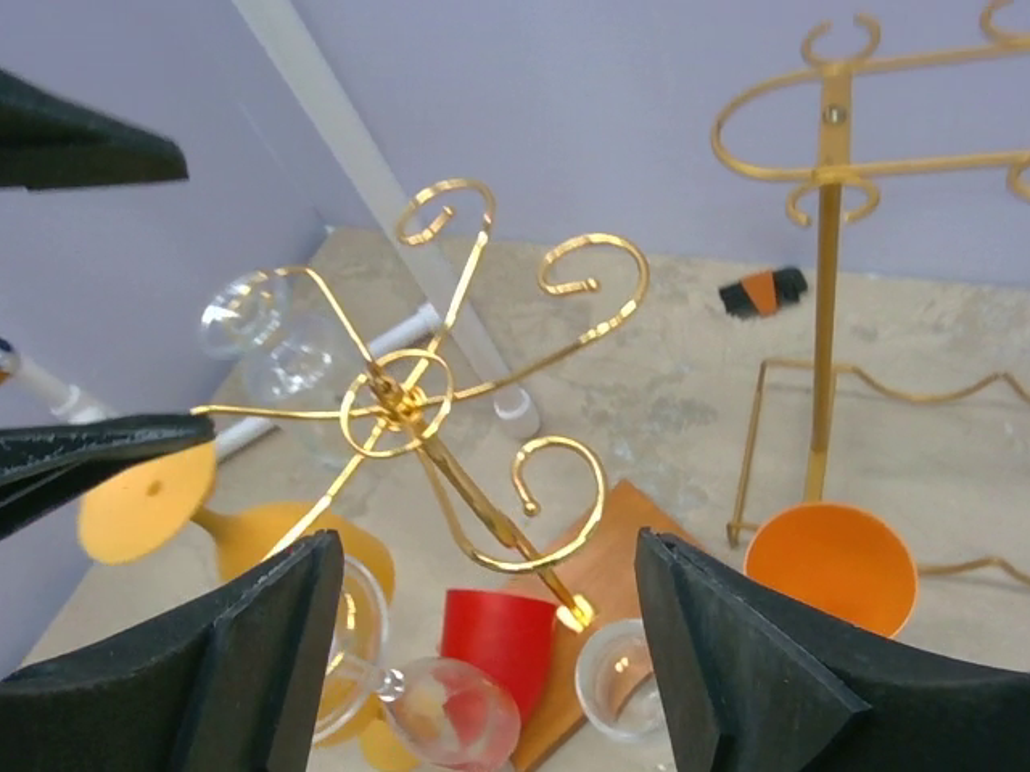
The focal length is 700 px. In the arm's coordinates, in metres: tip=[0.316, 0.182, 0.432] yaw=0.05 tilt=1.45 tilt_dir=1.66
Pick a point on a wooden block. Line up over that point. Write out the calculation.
Wooden block: at (597, 571)
Spot straight below the gripper: below the image
Offset right in the image ≈ -0.060 m
Offset up in the image ≈ 0.147 m
Image right, in the arm's axes = (cos(yaw), sin(yaw)) = (cos(0.05), sin(0.05)) = (0.999, 0.050)
Image up, in the arm's axes = (-sin(yaw), cos(yaw)) = (-0.050, 0.999)
Move = offset right × image right + offset up × image up = -0.060 × (0.999, 0.050) + 0.147 × (-0.050, 0.999) = (-0.067, 0.144) m
Target = tip + move = (0.316, 0.182) + (-0.067, 0.144) = (0.249, 0.326) m
Distance to move = √((-0.067)² + 0.144²) = 0.159 m
Lined up before moving (within 0.02 m)? 0.159 ≥ 0.02, so no
